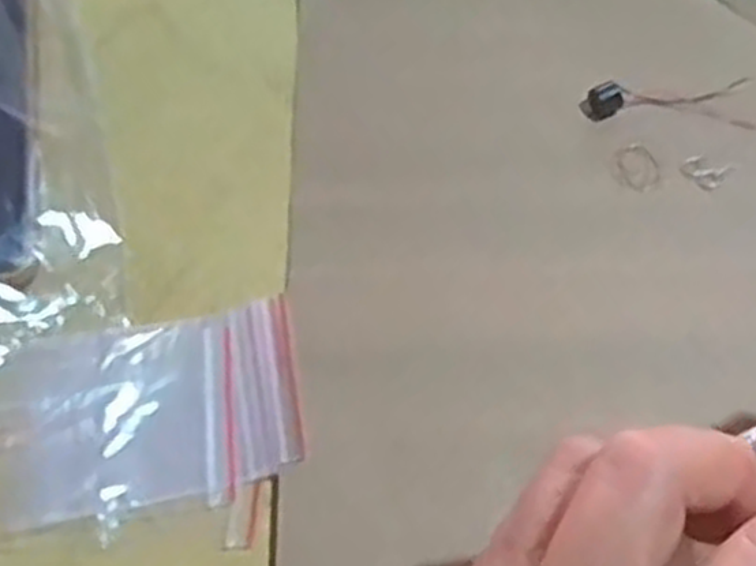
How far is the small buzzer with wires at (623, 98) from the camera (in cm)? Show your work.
Edges: (590, 121), (750, 122)
Physical span ≈ 6.3 cm
Span in pixels = √((750 - 590)² + (122 - 121)²) = 160 px
Focal length ≈ 1030 px
Distance from the camera = focal length · physical span / span in pixels = 1030 · 6.3 / 160 = 40.6 cm
